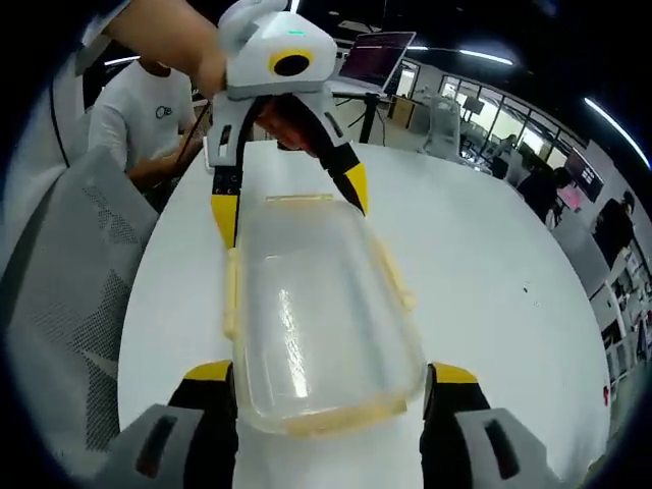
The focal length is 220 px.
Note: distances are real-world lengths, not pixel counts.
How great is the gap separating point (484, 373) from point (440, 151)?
1.496 metres

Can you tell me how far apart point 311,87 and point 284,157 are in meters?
0.293

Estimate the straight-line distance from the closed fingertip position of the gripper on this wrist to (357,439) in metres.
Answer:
0.093

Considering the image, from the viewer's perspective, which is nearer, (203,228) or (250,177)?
(203,228)

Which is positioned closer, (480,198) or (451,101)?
(480,198)

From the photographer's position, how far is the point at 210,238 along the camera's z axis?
241 millimetres

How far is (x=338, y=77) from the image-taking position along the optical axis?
23.96 inches

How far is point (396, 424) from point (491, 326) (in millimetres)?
180

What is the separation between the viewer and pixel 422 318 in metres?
0.211

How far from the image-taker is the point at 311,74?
0.389 ft

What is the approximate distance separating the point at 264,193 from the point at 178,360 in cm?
26.0

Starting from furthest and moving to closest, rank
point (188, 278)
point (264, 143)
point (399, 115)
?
point (399, 115) > point (264, 143) > point (188, 278)

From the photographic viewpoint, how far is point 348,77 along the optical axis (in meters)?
0.557

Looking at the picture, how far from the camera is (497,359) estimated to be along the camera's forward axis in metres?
0.181

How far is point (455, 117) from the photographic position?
890 mm

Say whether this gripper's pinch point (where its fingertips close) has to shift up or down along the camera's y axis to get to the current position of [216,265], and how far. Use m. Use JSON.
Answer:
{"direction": "up", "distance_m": 0.048}

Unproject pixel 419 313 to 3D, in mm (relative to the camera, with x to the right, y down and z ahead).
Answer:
(101, 60, 215)

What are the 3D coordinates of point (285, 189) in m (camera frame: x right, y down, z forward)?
(-0.066, -0.110, 0.325)

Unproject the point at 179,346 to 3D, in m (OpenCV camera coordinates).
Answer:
(-0.138, 0.082, 0.154)

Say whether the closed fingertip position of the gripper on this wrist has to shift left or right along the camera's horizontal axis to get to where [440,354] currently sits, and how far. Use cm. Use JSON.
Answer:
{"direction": "right", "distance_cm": 10.7}

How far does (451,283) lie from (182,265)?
1.101 feet

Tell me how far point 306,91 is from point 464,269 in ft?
0.979

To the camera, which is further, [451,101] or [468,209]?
[451,101]

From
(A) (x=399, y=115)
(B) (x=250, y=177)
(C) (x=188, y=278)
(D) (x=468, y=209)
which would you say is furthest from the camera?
(A) (x=399, y=115)

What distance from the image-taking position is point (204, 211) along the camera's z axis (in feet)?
0.890

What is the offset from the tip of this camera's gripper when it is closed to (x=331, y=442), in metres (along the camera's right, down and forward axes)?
(-0.008, 0.092, -0.003)

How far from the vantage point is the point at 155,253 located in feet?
0.699
